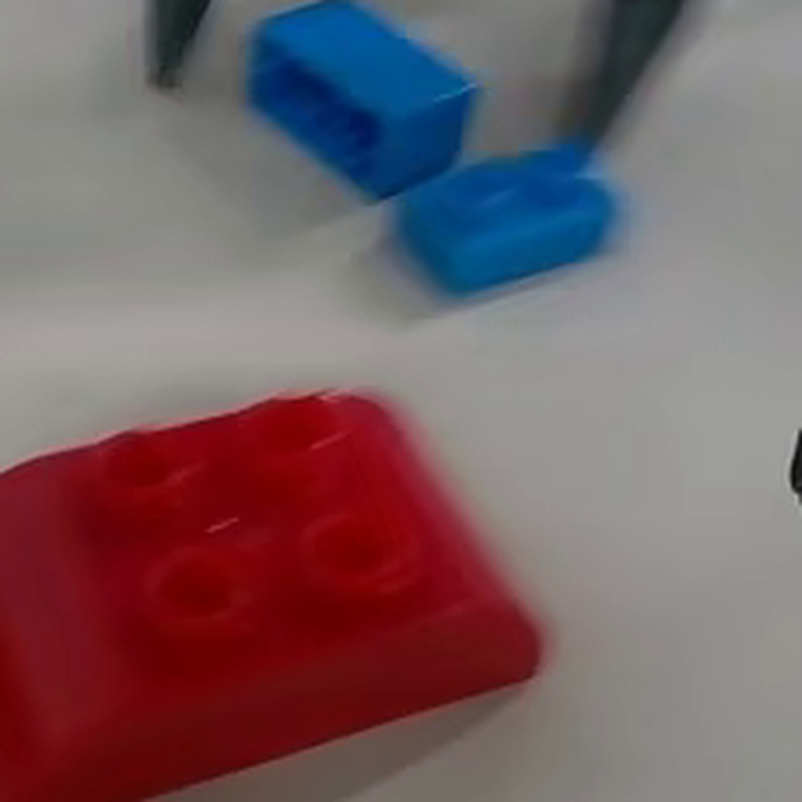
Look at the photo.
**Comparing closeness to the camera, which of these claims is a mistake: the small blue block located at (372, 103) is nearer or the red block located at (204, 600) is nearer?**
the small blue block is nearer

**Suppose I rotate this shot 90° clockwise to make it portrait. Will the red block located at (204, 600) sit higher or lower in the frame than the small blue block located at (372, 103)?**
higher

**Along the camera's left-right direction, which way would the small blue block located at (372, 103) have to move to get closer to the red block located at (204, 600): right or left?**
left

